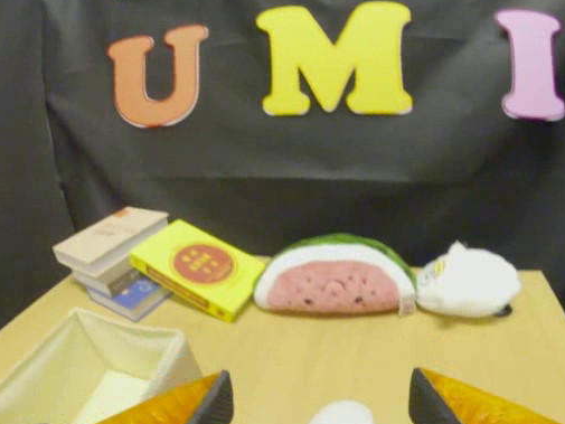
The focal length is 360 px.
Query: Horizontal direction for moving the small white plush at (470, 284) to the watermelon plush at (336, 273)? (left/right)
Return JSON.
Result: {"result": "left"}
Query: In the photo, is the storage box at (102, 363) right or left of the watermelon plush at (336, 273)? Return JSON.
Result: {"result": "left"}
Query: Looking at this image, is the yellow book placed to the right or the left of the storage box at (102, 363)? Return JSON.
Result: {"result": "right"}
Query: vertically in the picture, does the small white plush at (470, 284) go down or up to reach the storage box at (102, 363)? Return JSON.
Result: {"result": "down"}
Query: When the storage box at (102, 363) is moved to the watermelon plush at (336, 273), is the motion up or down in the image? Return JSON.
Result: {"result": "up"}
